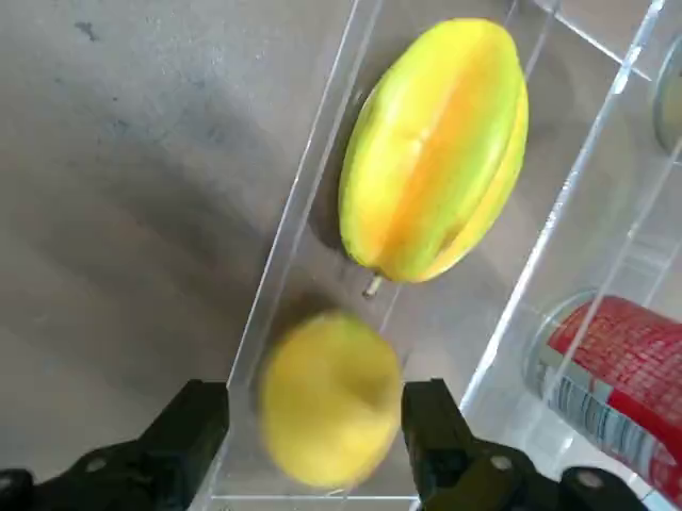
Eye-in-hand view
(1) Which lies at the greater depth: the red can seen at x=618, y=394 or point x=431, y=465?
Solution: It would be the red can seen at x=618, y=394.
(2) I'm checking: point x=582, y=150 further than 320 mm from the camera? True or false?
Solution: False.
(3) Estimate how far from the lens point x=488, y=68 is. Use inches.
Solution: 5.6 in or so.
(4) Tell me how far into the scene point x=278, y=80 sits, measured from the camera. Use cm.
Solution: About 17.2 cm from the camera.
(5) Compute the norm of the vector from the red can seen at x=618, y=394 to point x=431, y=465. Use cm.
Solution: I'd say 7.1 cm.
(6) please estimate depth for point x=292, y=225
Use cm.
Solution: About 19.4 cm from the camera.
